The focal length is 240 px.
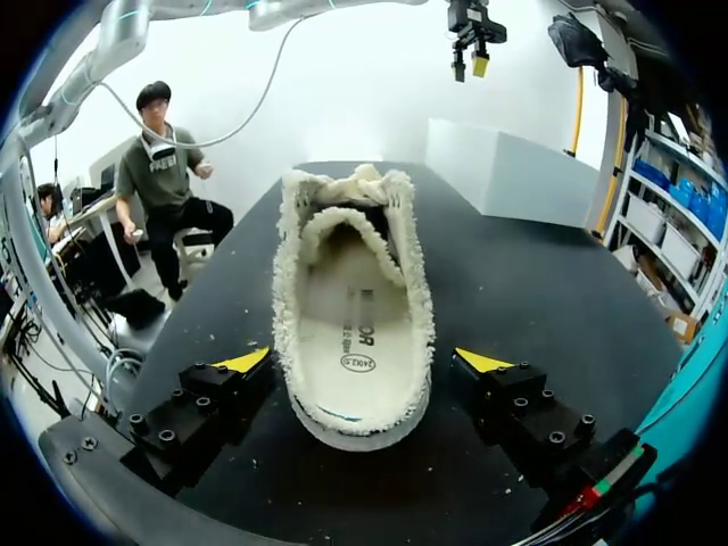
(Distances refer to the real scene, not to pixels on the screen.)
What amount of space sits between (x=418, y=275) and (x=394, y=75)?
5.016ft

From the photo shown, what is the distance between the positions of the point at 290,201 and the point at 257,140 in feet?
5.200

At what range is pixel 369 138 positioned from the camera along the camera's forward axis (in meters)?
1.347

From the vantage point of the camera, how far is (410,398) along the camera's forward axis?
8.8cm

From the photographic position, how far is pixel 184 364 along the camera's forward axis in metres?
0.130

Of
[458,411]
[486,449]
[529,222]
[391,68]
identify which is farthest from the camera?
[391,68]

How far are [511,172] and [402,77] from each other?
1280 mm

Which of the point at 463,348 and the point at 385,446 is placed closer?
the point at 385,446

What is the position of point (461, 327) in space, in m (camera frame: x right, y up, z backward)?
(0.074, -0.045, -0.173)

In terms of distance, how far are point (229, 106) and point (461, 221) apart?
5.394 feet

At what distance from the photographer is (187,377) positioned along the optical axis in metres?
0.062

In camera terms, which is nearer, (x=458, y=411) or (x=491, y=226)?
(x=458, y=411)

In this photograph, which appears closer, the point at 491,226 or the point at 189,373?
the point at 189,373

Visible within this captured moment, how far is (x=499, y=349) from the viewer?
0.153 m

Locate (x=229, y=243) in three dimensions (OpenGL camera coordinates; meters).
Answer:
(-0.173, 0.032, -0.269)

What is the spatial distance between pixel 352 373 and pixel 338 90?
5.075 ft

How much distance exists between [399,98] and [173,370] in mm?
1582

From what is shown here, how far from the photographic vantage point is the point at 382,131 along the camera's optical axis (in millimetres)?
1320

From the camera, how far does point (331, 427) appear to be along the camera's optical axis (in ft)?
0.251

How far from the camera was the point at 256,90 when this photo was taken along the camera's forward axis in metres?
1.088

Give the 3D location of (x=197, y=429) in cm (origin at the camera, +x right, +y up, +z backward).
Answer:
(-4.7, -4.5, -4.3)

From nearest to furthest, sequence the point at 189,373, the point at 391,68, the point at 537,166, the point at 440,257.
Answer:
the point at 189,373, the point at 440,257, the point at 537,166, the point at 391,68

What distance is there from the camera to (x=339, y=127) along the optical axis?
1303 mm
